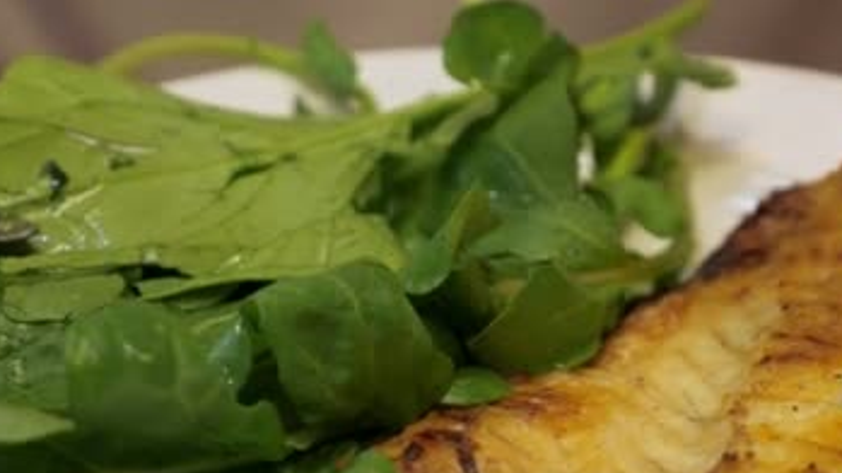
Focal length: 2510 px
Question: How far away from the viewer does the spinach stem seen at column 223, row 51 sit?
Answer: 60.2 centimetres

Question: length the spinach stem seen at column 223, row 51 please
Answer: 6.4 centimetres

